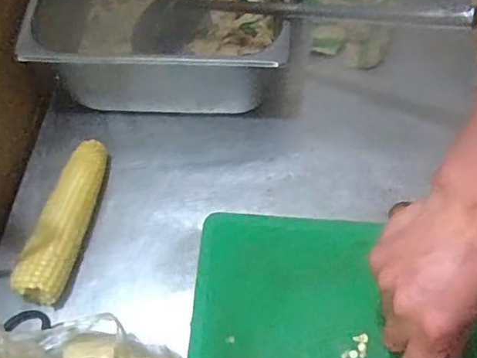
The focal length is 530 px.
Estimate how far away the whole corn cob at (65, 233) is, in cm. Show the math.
Edges: (101, 143), (29, 302)
Real span ~ 20.9 cm
Span in pixels = sqrt((101 - 29)**2 + (302 - 143)**2) = 175 px
Depth = focal length * real span / span in pixels = 530 * 20.9 / 175 = 63.3 cm
